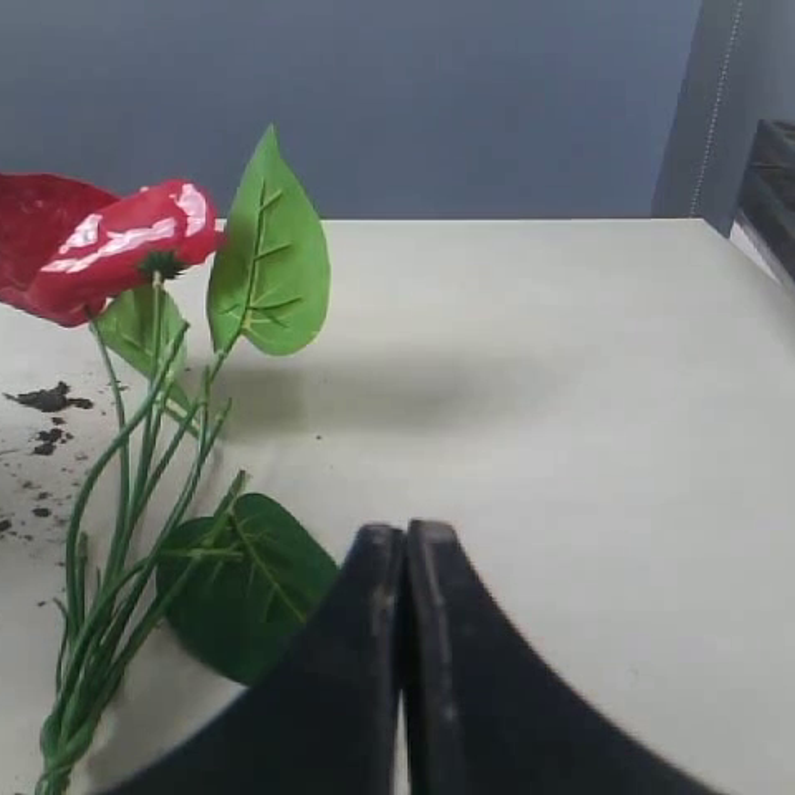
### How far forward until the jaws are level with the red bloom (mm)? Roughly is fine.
345 millimeters

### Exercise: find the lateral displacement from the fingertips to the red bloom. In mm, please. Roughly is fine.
left 189 millimeters

